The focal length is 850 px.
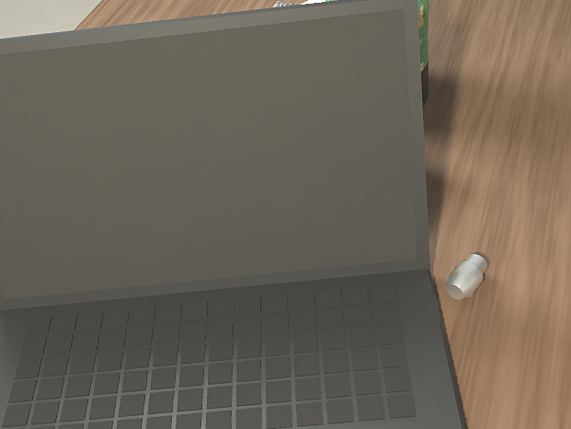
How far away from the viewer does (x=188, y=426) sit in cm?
52.8

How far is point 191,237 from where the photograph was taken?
597 mm

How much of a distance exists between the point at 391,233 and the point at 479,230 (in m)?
0.091

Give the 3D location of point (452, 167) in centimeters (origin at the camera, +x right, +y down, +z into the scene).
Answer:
(14.0, -4.0, 70.6)

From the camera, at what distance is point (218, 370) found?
558 mm

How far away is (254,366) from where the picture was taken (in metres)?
0.557

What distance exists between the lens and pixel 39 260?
0.605 m

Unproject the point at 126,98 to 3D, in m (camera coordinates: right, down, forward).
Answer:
(-0.104, -0.076, 0.556)

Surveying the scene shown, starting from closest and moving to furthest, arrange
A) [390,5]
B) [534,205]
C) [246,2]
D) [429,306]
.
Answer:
[390,5]
[429,306]
[534,205]
[246,2]

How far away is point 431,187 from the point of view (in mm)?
690

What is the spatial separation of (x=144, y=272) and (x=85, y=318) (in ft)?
0.173

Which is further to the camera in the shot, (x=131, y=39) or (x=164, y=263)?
(x=164, y=263)

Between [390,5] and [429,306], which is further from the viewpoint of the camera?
[429,306]

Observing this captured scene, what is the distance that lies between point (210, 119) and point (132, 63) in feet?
0.200

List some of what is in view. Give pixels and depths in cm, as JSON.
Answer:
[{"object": "plug", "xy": [466, 277], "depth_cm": 58.6}, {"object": "laptop", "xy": [216, 229], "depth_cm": 59.4}]

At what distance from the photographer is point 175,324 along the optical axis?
59.2cm

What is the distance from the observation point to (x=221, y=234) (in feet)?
1.955

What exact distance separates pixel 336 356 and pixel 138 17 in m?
0.554
